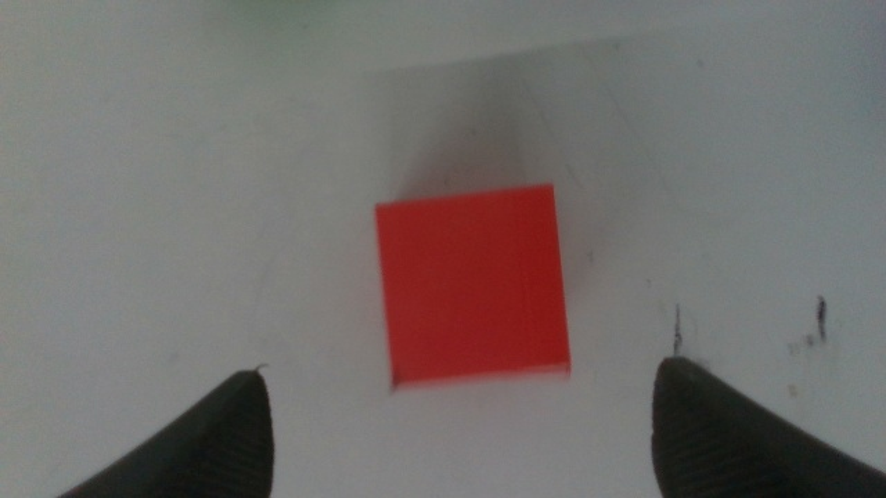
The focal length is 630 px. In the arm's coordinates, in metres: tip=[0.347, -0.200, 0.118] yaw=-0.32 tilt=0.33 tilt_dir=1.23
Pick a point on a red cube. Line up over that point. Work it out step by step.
Red cube: pixel (468, 246)
Where the gripper would land: (461, 340)
Error right in the image ≈ 0.004 m
Error up in the image ≈ 0.027 m
Image right, in the arm's axes = (cos(yaw), sin(yaw)) = (cos(-0.32), sin(-0.32)) = (0.949, -0.315)
Image up, in the arm's axes = (-sin(yaw), cos(yaw)) = (0.315, 0.949)
Move = error right × image right + error up × image up = 0.004 × (0.949, -0.315) + 0.027 × (0.315, 0.949) = (0.012, 0.024) m
New position = tip + move = (0.347, -0.200) + (0.012, 0.024) = (0.359, -0.176) m
Length of the move = √(0.012² + 0.024²) = 0.027 m
Lined up already (within 0.02 m)? 0.027 ≥ 0.02, so no
